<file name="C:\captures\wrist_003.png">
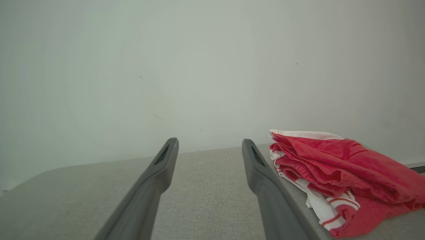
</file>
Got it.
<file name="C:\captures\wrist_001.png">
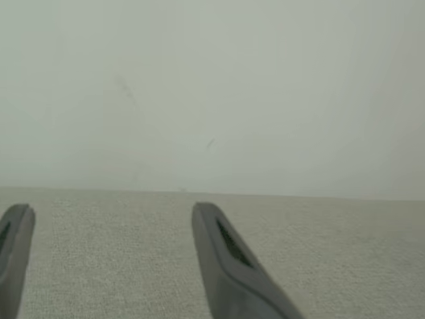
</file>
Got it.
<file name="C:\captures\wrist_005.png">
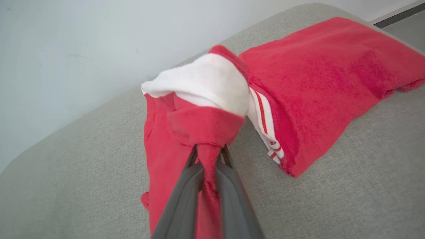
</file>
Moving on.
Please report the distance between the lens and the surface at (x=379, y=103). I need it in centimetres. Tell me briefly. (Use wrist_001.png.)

80.5 centimeters or so.

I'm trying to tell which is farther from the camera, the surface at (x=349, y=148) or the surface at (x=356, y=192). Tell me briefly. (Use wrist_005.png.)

Looks like the surface at (x=349, y=148).

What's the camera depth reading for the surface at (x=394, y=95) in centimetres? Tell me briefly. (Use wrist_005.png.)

Roughly 16.8 centimeters from the viewpoint.

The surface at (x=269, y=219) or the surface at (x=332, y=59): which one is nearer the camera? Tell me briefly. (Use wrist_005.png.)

The closer one is the surface at (x=269, y=219).

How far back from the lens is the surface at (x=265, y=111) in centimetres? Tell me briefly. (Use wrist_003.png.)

It's about 63.0 centimeters away.

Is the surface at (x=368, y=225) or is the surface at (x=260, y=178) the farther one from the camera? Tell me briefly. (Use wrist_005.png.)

The surface at (x=260, y=178) is deeper.

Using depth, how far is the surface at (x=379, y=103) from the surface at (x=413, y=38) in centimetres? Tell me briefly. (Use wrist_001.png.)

11.6 centimeters

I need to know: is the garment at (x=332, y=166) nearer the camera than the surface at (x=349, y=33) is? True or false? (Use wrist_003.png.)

true

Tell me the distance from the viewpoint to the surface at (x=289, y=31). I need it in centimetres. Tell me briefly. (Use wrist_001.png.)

Roughly 68.7 centimeters.

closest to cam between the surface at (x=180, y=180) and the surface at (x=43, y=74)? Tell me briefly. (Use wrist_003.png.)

It looks like the surface at (x=180, y=180) is nearer.

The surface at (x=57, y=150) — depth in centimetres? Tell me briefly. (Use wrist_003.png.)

Depth: 80.0 centimeters.

